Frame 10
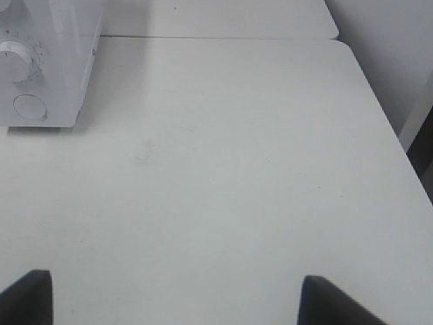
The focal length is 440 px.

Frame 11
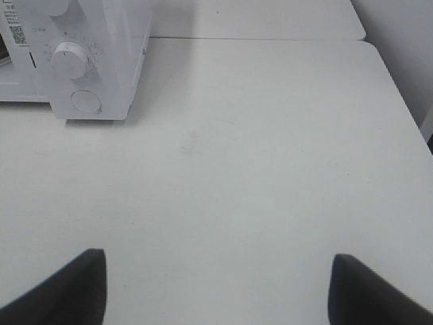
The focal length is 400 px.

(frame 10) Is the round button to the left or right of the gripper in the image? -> left
